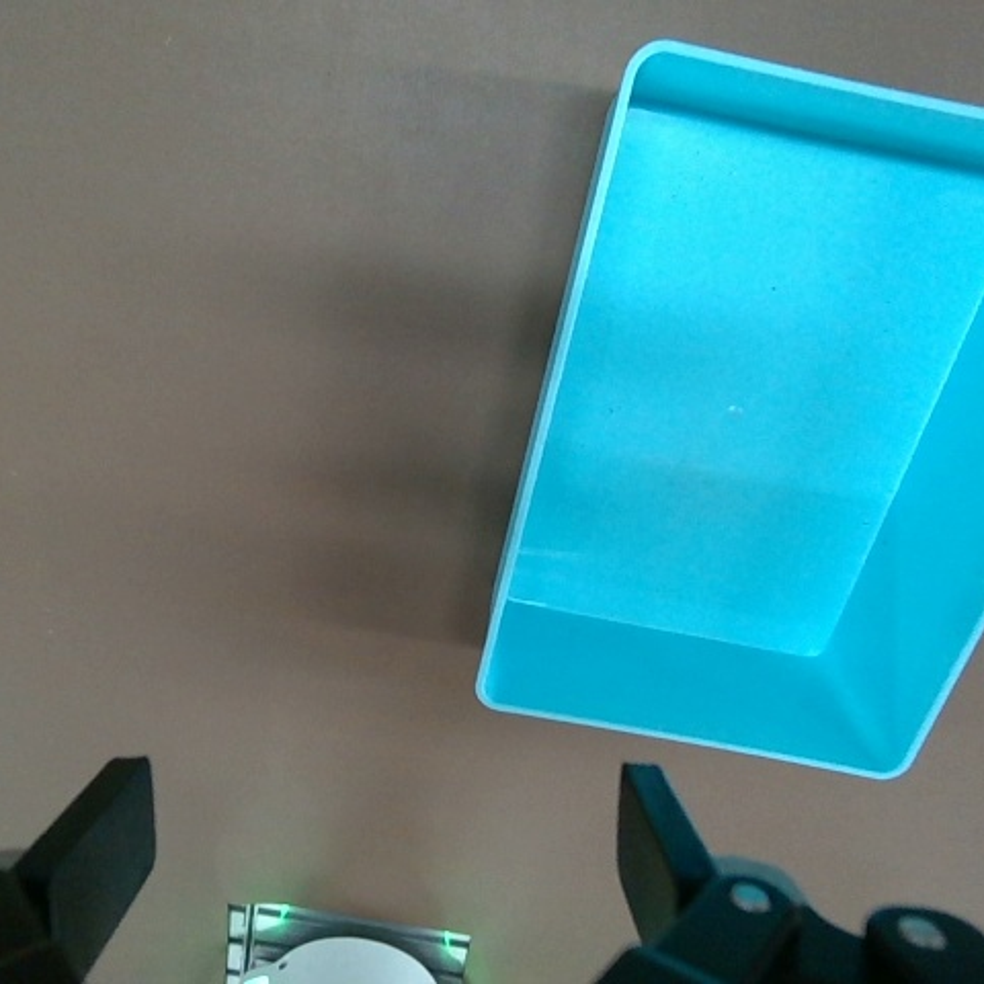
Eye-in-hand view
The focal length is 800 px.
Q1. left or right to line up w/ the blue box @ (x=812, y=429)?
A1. right

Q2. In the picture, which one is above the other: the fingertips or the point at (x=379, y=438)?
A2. the point at (x=379, y=438)

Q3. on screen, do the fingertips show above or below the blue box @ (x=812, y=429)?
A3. below

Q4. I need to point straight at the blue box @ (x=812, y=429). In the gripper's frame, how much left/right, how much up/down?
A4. right 22.9cm / up 6.3cm

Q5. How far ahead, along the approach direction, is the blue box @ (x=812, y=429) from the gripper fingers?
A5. approx. 30.7cm

